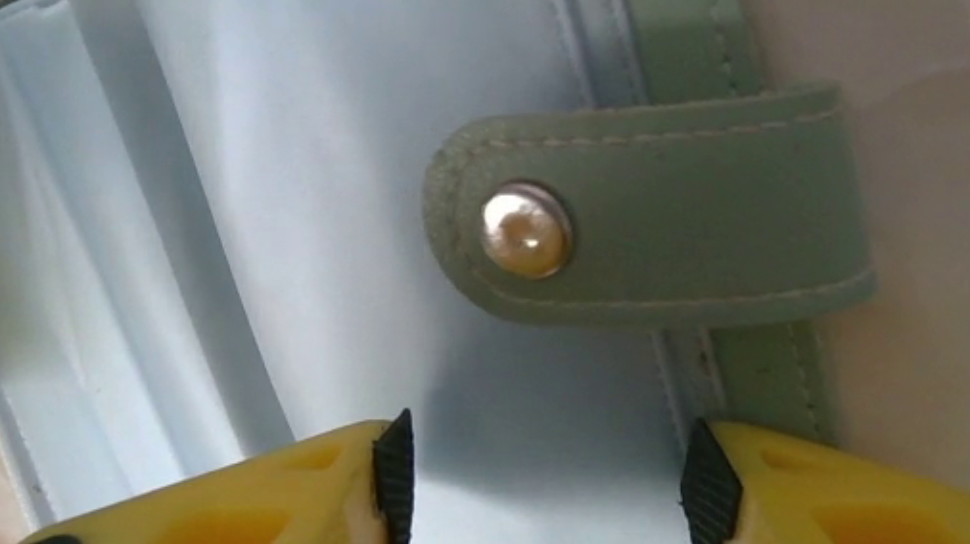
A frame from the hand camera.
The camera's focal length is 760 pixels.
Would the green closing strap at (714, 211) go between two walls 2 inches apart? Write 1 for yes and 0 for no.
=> 1
